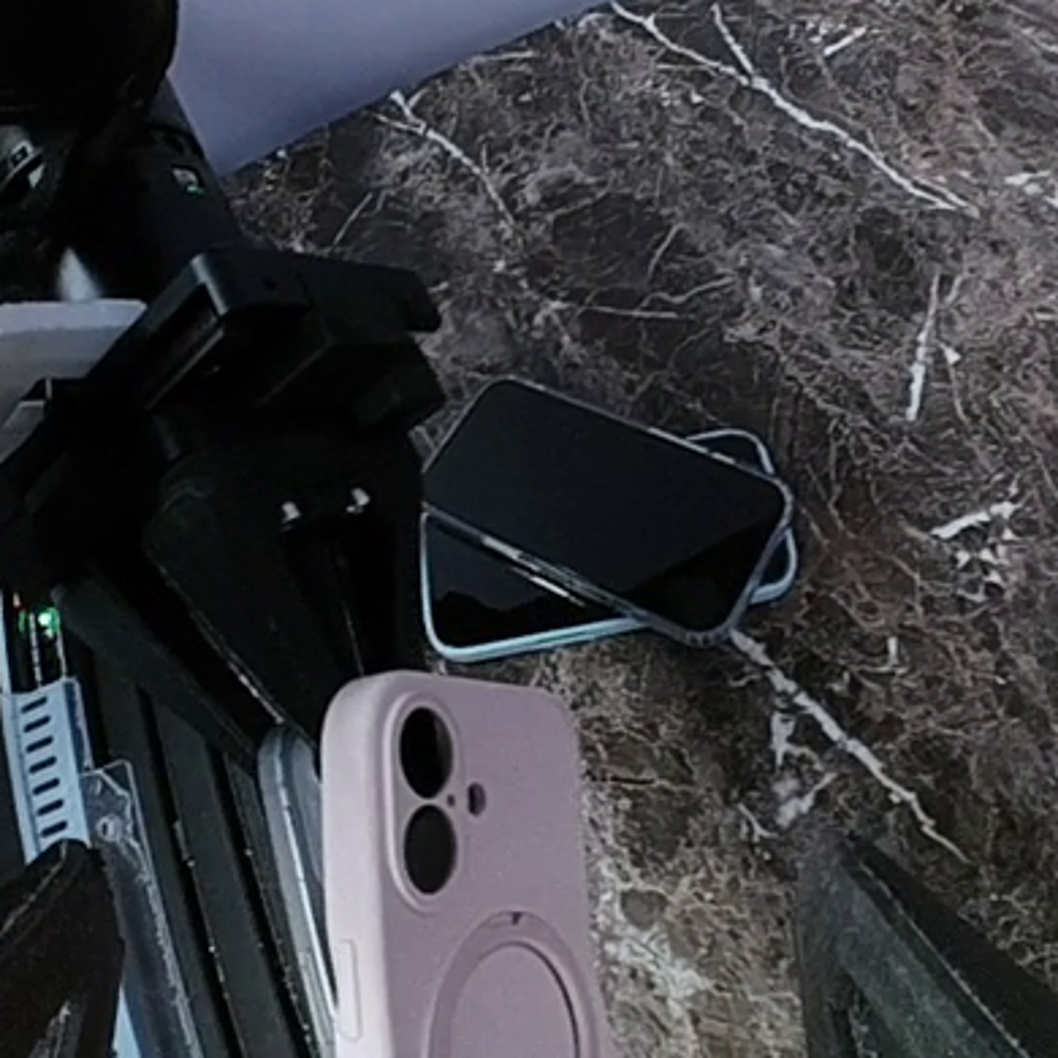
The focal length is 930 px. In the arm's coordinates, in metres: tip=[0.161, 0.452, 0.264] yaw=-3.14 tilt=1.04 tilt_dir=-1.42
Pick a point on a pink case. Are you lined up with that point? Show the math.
Pink case: pixel (470, 980)
Spot straight below the gripper: (577, 930)
Error right in the image ≈ -0.015 m
Error up in the image ≈ -0.010 m
Image right, in the arm's axes = (cos(yaw), sin(yaw)) = (cos(-3.14), sin(-3.14)) = (-1.000, -0.002)
Image up, in the arm's axes = (-sin(yaw), cos(yaw)) = (0.002, -1.000)
Move = error right × image right + error up × image up = -0.015 × (-1.000, -0.002) + (-0.010) × (0.002, -1.000) = (0.015, 0.010) m
New position = tip + move = (0.161, 0.452) + (0.015, 0.010) = (0.176, 0.462) m
Length of the move = √(0.015² + 0.010²) = 0.018 m
Lined up (within 0.02 m)? 0.018 < 0.02, so yes
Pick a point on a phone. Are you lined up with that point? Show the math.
Phone: pixel (603, 505)
Spot straight below the gripper: (577, 930)
Error right in the image ≈ 0.002 m
Error up in the image ≈ 0.168 m
Image right, in the arm's axes = (cos(yaw), sin(yaw)) = (cos(-3.14), sin(-3.14)) = (-1.000, -0.002)
Image up, in the arm's axes = (-sin(yaw), cos(yaw)) = (0.002, -1.000)
Move = error right × image right + error up × image up = 0.002 × (-1.000, -0.002) + 0.168 × (0.002, -1.000) = (-0.002, -0.168) m
New position = tip + move = (0.161, 0.452) + (-0.002, -0.168) = (0.159, 0.284) m
Length of the move = √((-0.002)² + (-0.168)²) = 0.168 m
Lined up (within 0.02 m)? 0.168 ≥ 0.02, so no
